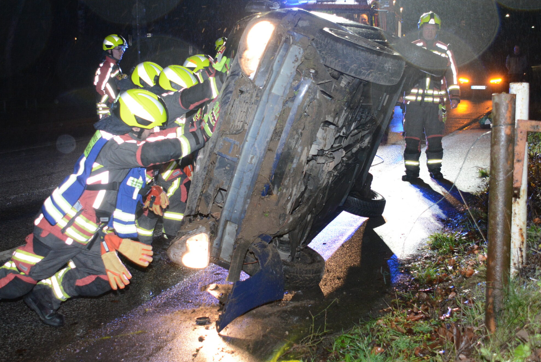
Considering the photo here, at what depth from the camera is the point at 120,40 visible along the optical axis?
7.29 metres

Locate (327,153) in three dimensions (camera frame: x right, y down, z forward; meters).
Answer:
(0.37, -0.18, 3.34)

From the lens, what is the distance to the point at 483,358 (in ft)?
7.29

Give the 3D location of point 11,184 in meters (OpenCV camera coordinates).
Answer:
(-3.55, 0.04, 7.04)

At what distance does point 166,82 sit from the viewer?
422 centimetres

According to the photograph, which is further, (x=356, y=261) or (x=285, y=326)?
(x=356, y=261)

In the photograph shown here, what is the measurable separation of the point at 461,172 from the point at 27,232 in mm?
5209

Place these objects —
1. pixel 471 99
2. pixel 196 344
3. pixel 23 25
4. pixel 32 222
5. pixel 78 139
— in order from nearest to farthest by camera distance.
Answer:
pixel 196 344
pixel 32 222
pixel 78 139
pixel 471 99
pixel 23 25

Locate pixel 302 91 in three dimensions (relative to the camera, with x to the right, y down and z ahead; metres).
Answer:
(0.19, -0.54, 3.06)

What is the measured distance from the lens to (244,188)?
308 centimetres

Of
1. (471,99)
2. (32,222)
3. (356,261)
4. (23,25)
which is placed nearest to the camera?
(356,261)

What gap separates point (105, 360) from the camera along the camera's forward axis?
2849 mm

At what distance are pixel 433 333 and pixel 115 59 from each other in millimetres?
5969

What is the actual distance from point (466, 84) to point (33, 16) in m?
21.1

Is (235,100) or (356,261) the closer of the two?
(235,100)

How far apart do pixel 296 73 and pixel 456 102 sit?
143 inches

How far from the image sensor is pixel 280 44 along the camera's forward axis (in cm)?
310

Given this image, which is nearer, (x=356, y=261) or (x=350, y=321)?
(x=350, y=321)

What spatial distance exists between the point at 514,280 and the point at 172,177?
296cm

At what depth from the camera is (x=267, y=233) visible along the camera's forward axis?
3.18 meters

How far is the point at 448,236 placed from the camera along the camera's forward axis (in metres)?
4.30

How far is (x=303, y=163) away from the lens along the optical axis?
3.16 meters

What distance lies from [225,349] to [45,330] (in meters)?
1.20
